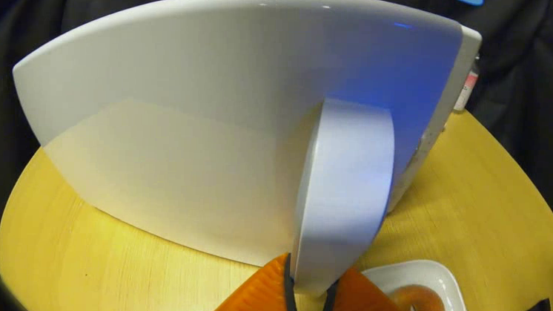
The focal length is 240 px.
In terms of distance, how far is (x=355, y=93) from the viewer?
7.1 centimetres

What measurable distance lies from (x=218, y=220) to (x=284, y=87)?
116 millimetres

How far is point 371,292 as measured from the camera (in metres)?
0.082

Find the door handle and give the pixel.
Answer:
(345,185)

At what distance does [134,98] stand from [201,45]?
0.054 meters

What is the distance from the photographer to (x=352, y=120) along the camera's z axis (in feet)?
0.222

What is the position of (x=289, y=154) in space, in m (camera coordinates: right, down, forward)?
(0.005, 0.000, 0.096)

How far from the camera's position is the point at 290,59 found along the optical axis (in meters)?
0.068

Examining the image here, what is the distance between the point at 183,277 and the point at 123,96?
199 mm

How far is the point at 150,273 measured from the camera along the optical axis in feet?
0.651

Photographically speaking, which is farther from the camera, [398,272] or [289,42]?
[398,272]

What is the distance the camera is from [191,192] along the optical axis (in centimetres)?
13.5

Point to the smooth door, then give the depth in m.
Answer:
(222, 111), 0.088 m

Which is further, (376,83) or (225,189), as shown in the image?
(225,189)

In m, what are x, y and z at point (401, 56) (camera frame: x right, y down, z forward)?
(0.036, -0.034, 0.058)

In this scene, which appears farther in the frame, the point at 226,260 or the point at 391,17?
the point at 226,260

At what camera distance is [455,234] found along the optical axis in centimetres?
22.6

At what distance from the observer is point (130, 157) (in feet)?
0.429

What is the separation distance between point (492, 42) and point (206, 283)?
878mm
